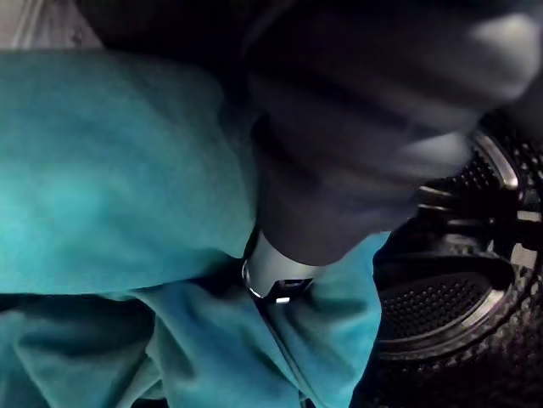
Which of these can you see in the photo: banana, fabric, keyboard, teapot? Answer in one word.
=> Fabric
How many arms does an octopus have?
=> An octopus has eight arms.
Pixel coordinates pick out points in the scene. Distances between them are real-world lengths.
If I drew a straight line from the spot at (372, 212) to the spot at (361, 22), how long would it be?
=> approx. 4.4 cm
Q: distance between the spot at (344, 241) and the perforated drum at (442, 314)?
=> approx. 53.7 cm
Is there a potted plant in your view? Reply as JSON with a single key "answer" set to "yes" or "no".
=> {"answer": "no"}
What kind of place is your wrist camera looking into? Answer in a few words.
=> Inside a washing machine or dryer
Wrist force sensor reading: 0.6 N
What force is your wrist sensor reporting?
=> My wrist force sensor is reporting 0.6 N.
